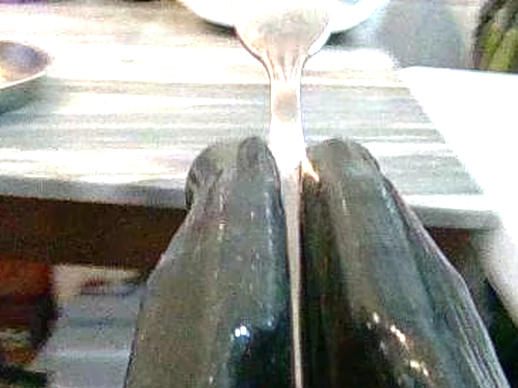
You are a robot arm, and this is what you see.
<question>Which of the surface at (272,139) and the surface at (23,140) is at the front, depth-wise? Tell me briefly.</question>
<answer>The surface at (272,139).</answer>
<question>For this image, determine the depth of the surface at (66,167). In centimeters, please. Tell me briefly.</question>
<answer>That's 38.1cm.</answer>
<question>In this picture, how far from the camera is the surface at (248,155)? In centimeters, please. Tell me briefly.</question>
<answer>Depth: 9.0cm.</answer>
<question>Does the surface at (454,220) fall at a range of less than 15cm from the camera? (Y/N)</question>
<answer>N</answer>
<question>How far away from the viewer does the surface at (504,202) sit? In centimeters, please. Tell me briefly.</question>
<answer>Looks like 38.5cm.</answer>
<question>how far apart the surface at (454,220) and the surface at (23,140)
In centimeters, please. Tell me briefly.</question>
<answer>30.2cm or so.</answer>
